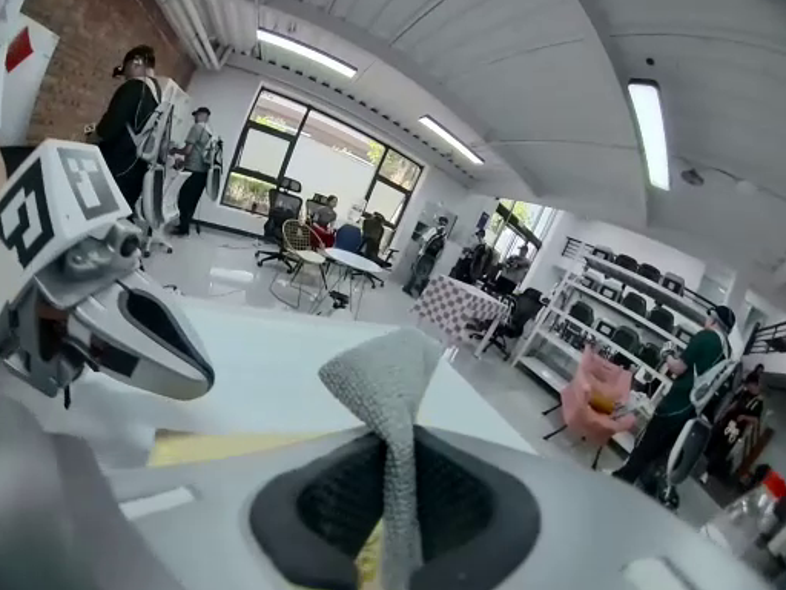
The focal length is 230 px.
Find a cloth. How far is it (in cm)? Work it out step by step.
Pixel: (447, 301)
Edge pixels: (445, 333), (474, 288)
Apparent span = sqrt((474 - 445)^2 + (333 - 288)^2) = 54 px
Real span: about 56.2 cm
Distance = focal length * real span / apparent span = 230 * 56.2 / 54 = 239.4 cm
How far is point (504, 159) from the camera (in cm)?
304.9
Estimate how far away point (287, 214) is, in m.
2.98
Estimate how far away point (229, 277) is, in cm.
218.5
